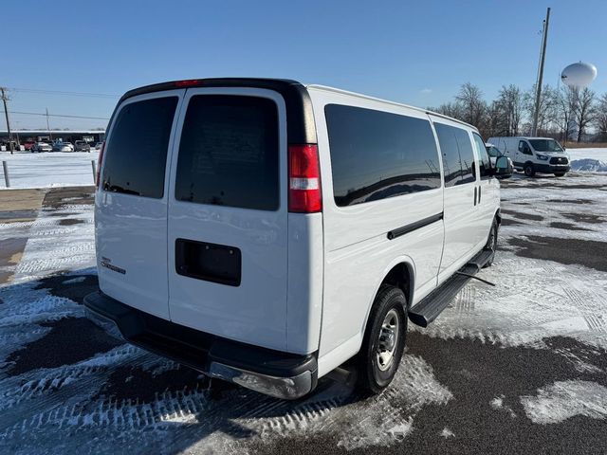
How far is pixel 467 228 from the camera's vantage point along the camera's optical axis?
4.97 m

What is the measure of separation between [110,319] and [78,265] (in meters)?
3.83

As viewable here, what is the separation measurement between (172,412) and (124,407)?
367 mm

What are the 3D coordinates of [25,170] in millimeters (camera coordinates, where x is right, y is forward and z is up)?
(-17295, 26391, 3565)

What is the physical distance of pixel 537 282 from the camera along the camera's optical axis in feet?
19.8

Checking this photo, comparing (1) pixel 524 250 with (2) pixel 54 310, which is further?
(1) pixel 524 250

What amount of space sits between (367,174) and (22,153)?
7293 centimetres

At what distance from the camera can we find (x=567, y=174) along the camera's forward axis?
85.1 feet

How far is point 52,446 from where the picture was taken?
8.68 feet

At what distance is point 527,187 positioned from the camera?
1909cm

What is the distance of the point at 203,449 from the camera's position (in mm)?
2648

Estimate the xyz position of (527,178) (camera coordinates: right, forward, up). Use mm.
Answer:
(12187, 23078, 2654)

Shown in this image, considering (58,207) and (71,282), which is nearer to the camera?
(71,282)

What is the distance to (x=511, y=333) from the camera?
14.4 ft

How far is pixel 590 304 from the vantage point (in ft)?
17.0

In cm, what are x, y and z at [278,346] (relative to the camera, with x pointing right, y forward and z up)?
(-14, 242, -68)

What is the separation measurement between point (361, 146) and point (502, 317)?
3.14 metres

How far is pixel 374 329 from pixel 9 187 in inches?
741

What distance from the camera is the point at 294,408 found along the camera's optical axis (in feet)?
10.1

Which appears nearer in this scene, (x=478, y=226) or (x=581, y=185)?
(x=478, y=226)

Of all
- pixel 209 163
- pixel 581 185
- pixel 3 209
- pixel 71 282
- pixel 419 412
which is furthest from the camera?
pixel 581 185

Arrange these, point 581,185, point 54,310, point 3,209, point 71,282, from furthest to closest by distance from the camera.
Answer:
1. point 581,185
2. point 3,209
3. point 71,282
4. point 54,310

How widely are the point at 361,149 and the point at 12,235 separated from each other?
848 centimetres
